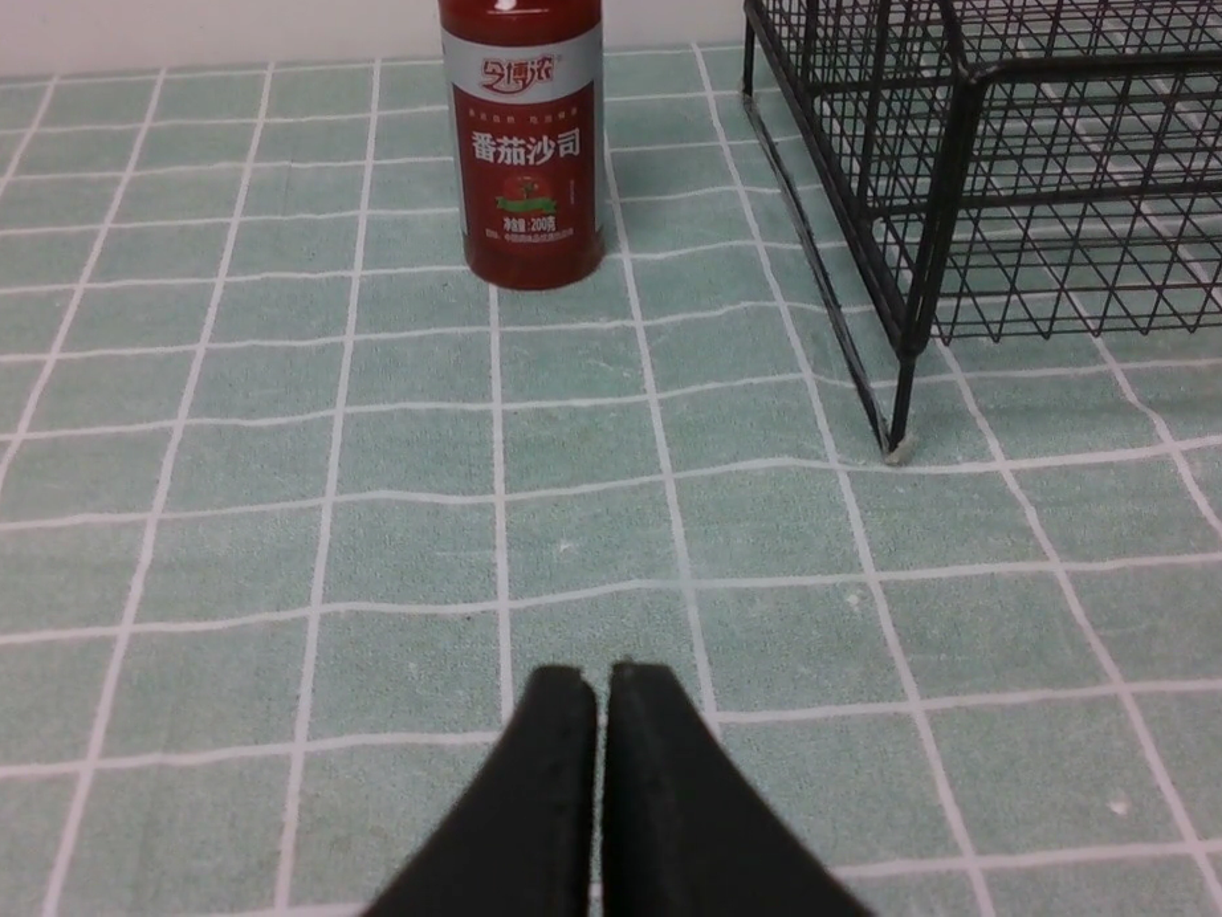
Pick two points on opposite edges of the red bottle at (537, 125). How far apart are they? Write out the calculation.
True size ≈ 4.7 cm
Edge pixels: (453, 127), (600, 124)
Apparent size = √((600 − 453)² + (127 − 124)²) = 147 px
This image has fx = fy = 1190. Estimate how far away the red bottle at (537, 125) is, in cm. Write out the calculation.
Depth = focal length × true size ÷ apparent size = 1190 × 4.7 ÷ 147 = 38.0 cm
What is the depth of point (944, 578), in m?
0.308
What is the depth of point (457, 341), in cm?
38.9
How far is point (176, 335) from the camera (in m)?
0.395
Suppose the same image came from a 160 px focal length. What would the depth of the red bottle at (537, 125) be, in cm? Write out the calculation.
Depth = focal length × true size ÷ apparent size = 160 × 4.7 ÷ 147 = 5.1 cm
